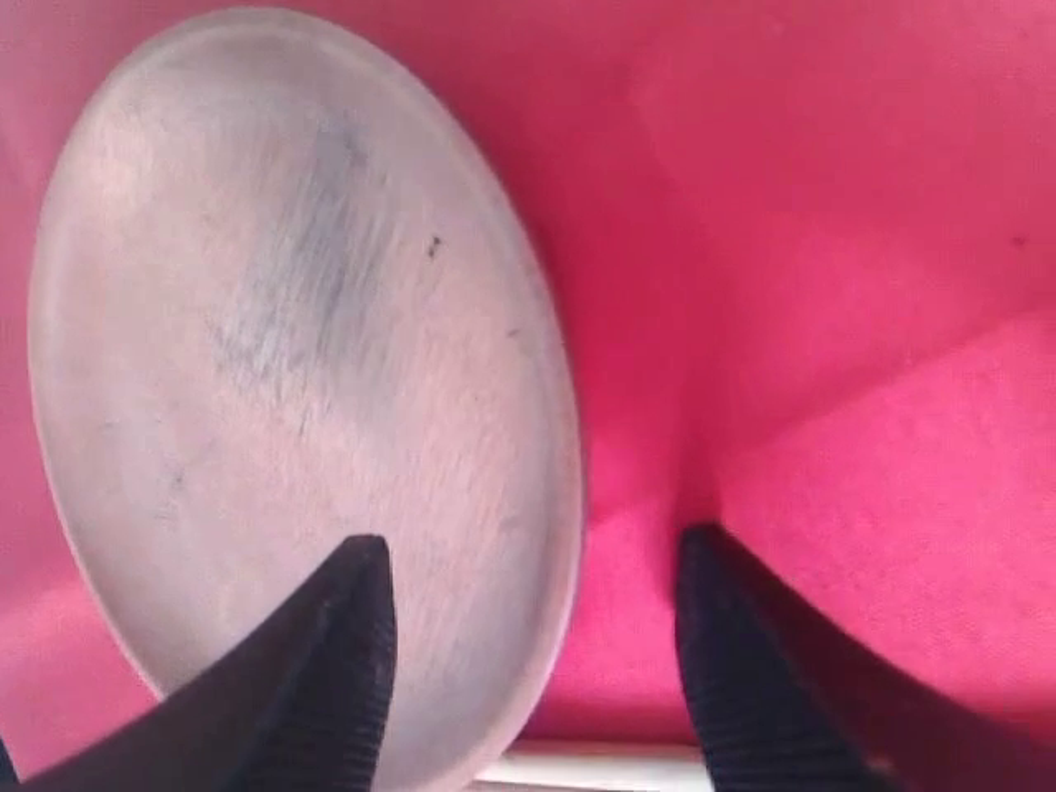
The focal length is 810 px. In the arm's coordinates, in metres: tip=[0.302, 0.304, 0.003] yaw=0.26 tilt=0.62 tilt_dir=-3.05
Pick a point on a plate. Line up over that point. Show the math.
Plate: at (279, 362)
Where the gripper would land: (545, 583)
Gap right in the picture ≈ -0.069 m
Gap up in the picture ≈ 0.021 m
Picture right, in the arm's axes = (cos(yaw), sin(yaw)) = (cos(0.26), sin(0.26)) = (0.966, 0.257)
Picture up, in the arm's axes = (-sin(yaw), cos(yaw)) = (-0.257, 0.966)
Move = gap right × picture right + gap up × picture up = -0.069 × (0.966, 0.257) + 0.021 × (-0.257, 0.966) = (-0.072, 0.003) m
Target = tip + move = (0.302, 0.304) + (-0.072, 0.003) = (0.230, 0.307) m
Distance to move = √((-0.072)² + 0.003²) = 0.072 m
Lined up before the move (within 0.02 m)? 0.072 ≥ 0.02, so no
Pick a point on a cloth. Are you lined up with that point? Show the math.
Cloth: at (858, 413)
Where the gripper would land: (545, 583)
Gap right in the picture ≈ 0.037 m
Gap up in the picture ≈ 0.031 m
Picture right, in the arm's axes = (cos(yaw), sin(yaw)) = (cos(0.26), sin(0.26)) = (0.966, 0.257)
Picture up, in the arm's axes = (-sin(yaw), cos(yaw)) = (-0.257, 0.966)
Move = gap right × picture right + gap up × picture up = 0.037 × (0.966, 0.257) + 0.031 × (-0.257, 0.966) = (0.028, 0.039) m
Target = tip + move = (0.302, 0.304) + (0.028, 0.039) = (0.330, 0.343) m
Distance to move = √(0.028² + 0.039²) = 0.048 m
Lined up (within 0.02 m)? 0.048 ≥ 0.02, so no
